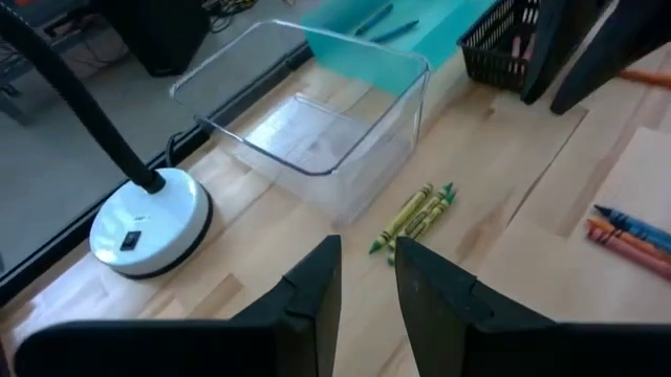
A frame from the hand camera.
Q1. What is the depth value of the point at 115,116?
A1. 209.8cm

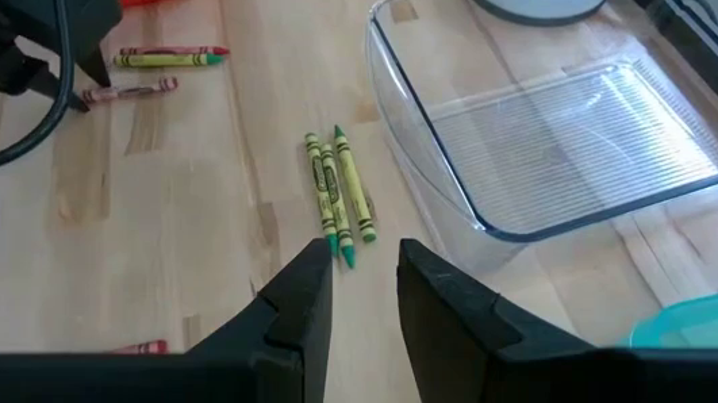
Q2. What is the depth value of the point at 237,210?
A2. 29.2cm

